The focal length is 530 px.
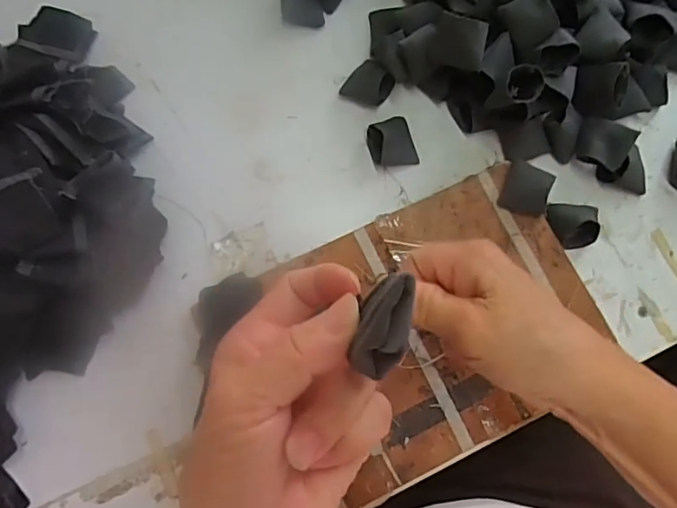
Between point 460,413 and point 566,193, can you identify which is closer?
point 460,413

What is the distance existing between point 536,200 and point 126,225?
1.020 ft

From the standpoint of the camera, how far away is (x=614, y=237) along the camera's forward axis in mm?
414

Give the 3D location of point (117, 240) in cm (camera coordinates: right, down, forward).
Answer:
(-16.1, -1.0, 39.3)

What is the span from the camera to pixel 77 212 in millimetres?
364

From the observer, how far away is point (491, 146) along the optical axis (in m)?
0.434

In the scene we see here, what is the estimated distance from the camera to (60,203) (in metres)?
0.360

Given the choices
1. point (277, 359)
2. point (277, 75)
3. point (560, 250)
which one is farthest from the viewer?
point (277, 75)

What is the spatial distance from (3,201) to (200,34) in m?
0.224

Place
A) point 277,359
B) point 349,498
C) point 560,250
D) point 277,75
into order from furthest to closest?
point 277,75
point 560,250
point 349,498
point 277,359

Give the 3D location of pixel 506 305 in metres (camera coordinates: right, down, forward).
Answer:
(0.074, 0.023, 0.230)

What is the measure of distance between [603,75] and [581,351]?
275 millimetres

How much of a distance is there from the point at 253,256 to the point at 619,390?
0.275 metres

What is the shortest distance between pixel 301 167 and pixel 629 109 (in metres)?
0.278

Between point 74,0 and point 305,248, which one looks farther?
point 74,0

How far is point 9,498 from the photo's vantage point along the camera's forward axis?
1.217ft

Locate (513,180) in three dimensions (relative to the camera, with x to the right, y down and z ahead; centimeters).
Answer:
(13.8, -5.8, 41.0)

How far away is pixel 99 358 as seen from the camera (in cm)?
40.0

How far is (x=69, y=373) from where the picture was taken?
0.394 metres

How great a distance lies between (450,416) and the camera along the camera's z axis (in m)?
0.371

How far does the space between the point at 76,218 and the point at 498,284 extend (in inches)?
11.07

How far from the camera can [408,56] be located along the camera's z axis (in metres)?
0.414
